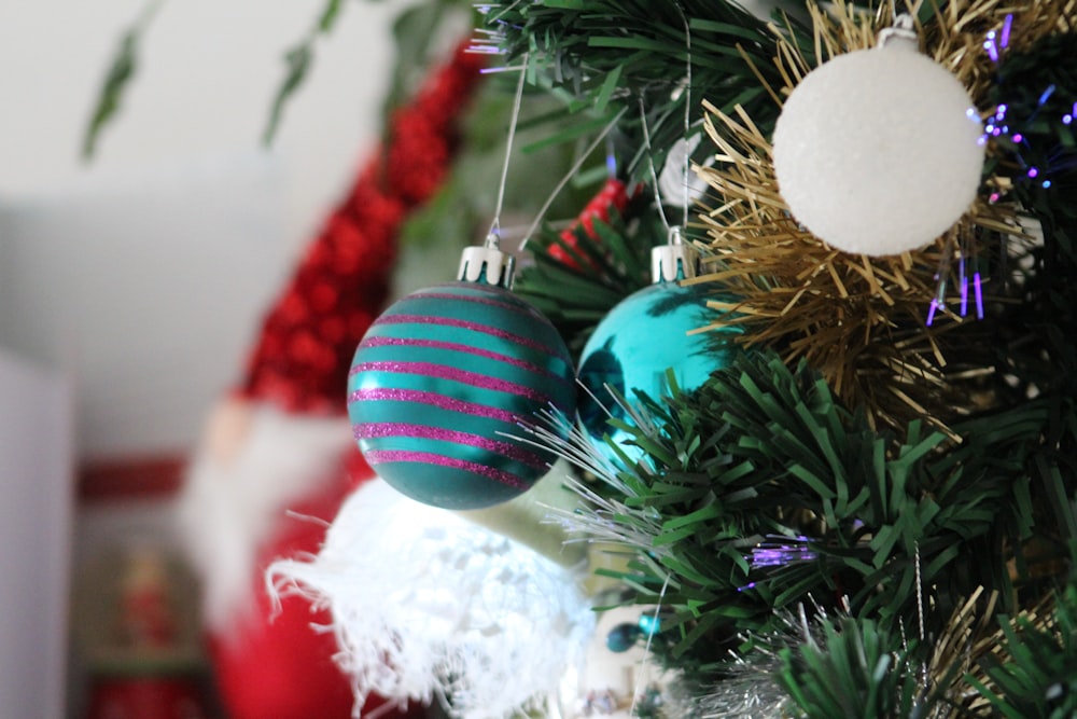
<question>Before the grasp: does the white glitter ball ornament at pixel 879,150 fit within a 11 cm grip aperture?
[A] Yes
[B] No</question>
<answer>[A]</answer>
<question>How wide do my fingers need to spread to hold the teal ornament at pixel 458,390?
[A] 6.2 cm
[B] 12.2 cm</question>
<answer>[A]</answer>
<question>Who's farther from the camera here, the white glitter ball ornament at pixel 879,150 or the red ornament at pixel 588,218?
[A] the white glitter ball ornament
[B] the red ornament</question>
<answer>[B]</answer>
<question>How far back from the lens is the teal ornament at pixel 458,390?
[A] 12.4 cm
[B] 75.6 cm
[C] 22.7 cm
[D] 41.4 cm</question>
<answer>[D]</answer>
